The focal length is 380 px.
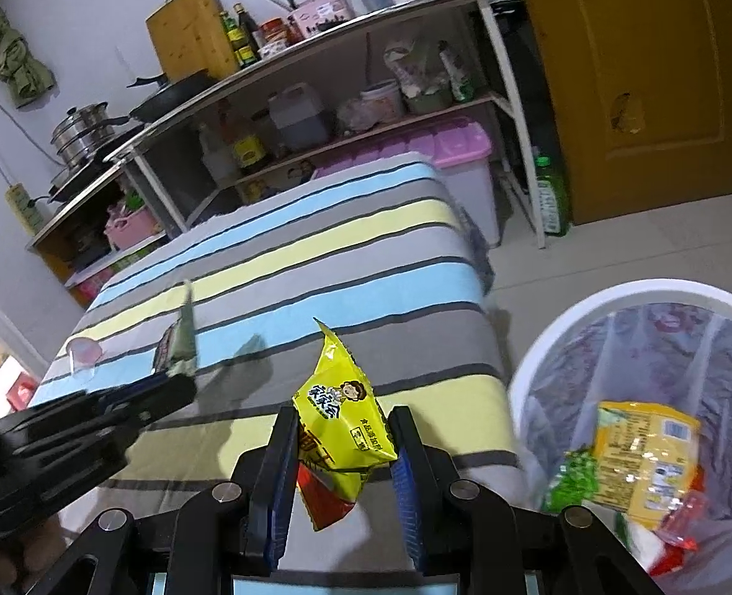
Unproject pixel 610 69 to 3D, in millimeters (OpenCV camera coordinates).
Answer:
(647, -605, 714)

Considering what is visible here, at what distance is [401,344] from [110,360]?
1.105 ft

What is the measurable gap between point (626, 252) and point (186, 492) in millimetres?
1110

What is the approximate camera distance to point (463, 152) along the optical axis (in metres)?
0.90

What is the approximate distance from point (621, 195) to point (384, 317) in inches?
42.28

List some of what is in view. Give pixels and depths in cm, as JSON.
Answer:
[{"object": "white trash bin", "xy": [654, 287], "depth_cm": 22.8}, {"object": "packet", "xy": [185, 335], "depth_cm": 32.6}]

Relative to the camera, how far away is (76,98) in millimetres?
1155

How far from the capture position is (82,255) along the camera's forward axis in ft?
4.00

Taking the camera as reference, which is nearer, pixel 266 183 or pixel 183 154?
pixel 183 154

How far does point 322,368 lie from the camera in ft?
0.40

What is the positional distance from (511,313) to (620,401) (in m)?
0.64

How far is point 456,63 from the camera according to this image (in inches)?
37.45

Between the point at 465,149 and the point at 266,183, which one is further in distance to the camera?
the point at 266,183

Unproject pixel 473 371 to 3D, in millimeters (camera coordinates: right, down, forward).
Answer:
(56, 38, 191)

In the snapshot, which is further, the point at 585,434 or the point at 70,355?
the point at 70,355

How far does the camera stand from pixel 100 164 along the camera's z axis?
94.2cm

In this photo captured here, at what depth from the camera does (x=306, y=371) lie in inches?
9.17

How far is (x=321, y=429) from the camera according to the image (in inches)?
4.24
